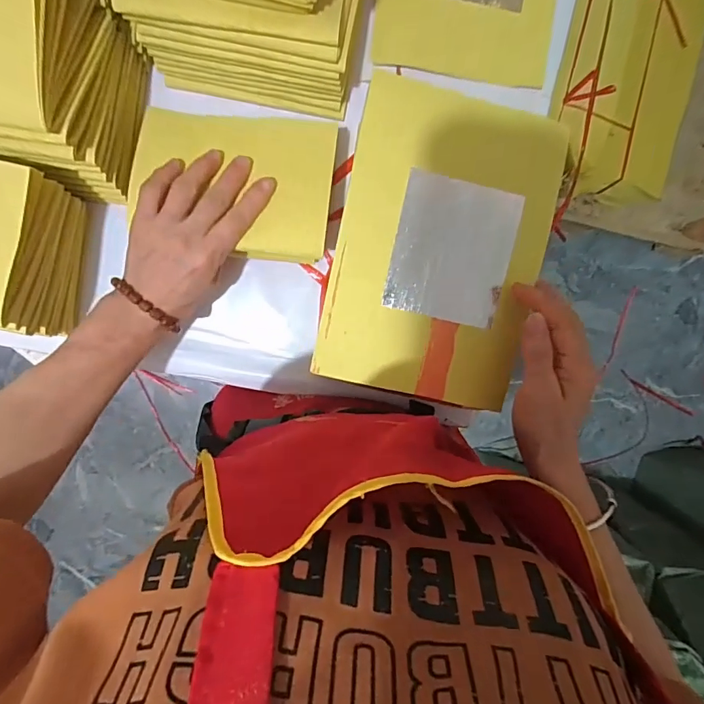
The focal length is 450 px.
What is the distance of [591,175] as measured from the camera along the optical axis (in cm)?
111.5

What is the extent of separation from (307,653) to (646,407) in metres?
1.618

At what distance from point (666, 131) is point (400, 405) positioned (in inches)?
41.98

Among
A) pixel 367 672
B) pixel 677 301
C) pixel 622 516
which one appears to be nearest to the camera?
pixel 367 672

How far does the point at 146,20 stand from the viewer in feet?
1.105

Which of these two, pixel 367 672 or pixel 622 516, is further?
pixel 622 516

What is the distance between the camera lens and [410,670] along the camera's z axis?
159 mm

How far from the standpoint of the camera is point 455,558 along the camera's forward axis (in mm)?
201

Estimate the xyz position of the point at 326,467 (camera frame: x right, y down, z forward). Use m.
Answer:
(-0.013, 0.060, 0.233)

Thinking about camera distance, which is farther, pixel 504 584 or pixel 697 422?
pixel 697 422

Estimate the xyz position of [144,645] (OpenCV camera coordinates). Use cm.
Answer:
(-7.5, 10.6, 16.3)

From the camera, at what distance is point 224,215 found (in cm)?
34.4

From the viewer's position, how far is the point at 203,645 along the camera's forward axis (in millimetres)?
152

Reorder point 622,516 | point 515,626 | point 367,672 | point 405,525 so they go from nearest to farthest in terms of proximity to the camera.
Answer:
point 367,672 < point 515,626 < point 405,525 < point 622,516

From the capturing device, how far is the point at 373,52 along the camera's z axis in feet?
1.352

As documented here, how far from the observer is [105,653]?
163 mm

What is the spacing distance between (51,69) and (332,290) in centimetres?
23.2

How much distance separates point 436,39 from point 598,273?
1183 mm

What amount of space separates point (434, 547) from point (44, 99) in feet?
1.162

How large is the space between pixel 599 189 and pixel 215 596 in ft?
4.169

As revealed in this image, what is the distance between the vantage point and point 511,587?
192 millimetres

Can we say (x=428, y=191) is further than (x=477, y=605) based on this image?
Yes

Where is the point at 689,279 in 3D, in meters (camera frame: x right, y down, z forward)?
(1.061, -0.228, 1.421)
